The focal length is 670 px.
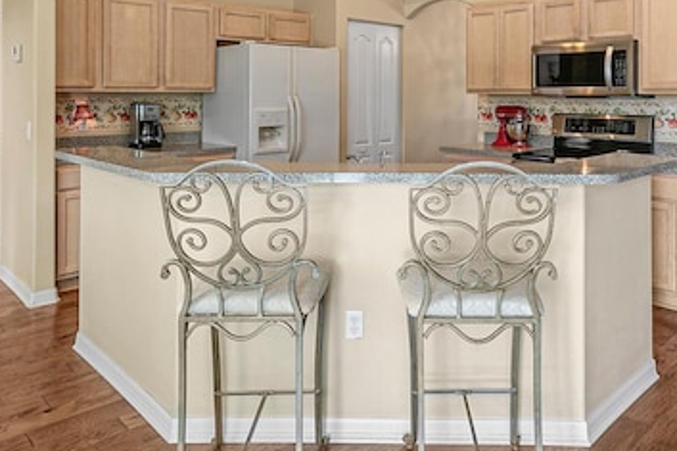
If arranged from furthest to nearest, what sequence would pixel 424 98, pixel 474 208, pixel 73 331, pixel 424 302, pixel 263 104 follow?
pixel 424 98
pixel 263 104
pixel 73 331
pixel 474 208
pixel 424 302

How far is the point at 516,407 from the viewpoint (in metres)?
2.49

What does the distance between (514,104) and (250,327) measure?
3849 millimetres

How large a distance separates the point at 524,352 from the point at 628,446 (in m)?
0.51

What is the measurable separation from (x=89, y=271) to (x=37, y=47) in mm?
1675

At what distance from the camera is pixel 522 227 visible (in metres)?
2.43

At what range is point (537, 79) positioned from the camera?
16.1 feet

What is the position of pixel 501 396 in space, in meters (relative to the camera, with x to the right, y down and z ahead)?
(0.62, 0.64, 2.57)

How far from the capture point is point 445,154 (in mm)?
5703

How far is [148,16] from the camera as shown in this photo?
4796mm

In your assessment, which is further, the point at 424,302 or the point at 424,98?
the point at 424,98

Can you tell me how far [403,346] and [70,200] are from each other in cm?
287

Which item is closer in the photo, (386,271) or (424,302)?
(424,302)

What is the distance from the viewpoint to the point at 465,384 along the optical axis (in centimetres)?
255

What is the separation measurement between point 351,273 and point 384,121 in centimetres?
351

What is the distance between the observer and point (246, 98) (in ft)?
15.8

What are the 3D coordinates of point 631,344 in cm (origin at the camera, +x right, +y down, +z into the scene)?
(125, 50, 283)

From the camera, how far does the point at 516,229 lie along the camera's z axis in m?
2.44

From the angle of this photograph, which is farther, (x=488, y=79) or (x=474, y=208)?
(x=488, y=79)

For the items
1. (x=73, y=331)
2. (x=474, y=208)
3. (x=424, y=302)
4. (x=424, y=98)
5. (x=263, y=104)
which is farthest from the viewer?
(x=424, y=98)

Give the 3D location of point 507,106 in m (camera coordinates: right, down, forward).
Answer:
(1.46, -1.03, 5.59)

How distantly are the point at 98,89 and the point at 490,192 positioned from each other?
11.6 feet

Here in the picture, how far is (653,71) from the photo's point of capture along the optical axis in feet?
14.1
